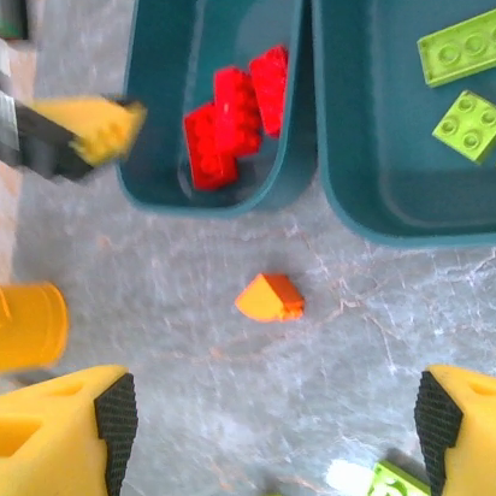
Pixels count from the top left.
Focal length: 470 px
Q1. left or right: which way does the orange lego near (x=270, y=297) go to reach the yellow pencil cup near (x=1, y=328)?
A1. left

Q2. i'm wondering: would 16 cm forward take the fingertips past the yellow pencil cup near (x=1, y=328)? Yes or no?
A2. no

